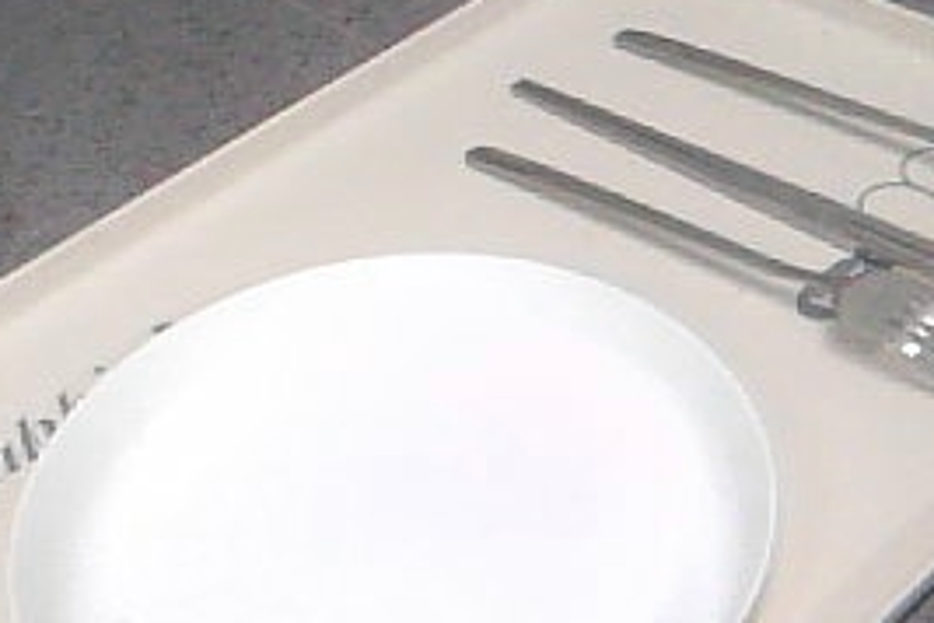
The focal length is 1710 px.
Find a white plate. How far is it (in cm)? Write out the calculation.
Location: (404, 530)
Edge pixels: (14, 568), (772, 524)
Size in pixels = sqrt((772 - 14)^2 + (568 - 524)^2) = 759 px
True size ≈ 18.3 cm
Distance from the camera = focal length * true size / size in pixels = 1710 * 18.3 / 759 = 41.2 cm
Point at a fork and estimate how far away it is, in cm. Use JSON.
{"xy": [886, 309], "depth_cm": 47.2}
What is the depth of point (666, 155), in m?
0.53
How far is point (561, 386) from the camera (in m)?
0.46
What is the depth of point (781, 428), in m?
0.45
